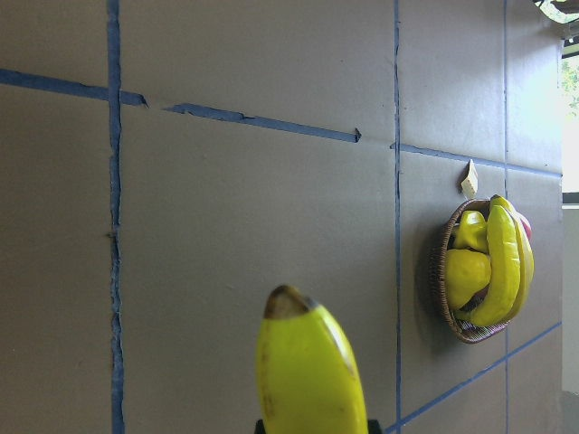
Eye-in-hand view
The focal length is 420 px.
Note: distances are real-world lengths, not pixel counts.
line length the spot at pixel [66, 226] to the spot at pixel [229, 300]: 16.0 cm
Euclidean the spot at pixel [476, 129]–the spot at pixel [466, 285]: 32.5 cm
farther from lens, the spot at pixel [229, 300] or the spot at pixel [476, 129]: the spot at pixel [476, 129]
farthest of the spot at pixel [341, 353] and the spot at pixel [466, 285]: the spot at pixel [466, 285]
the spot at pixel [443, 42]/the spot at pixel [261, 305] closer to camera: the spot at pixel [261, 305]
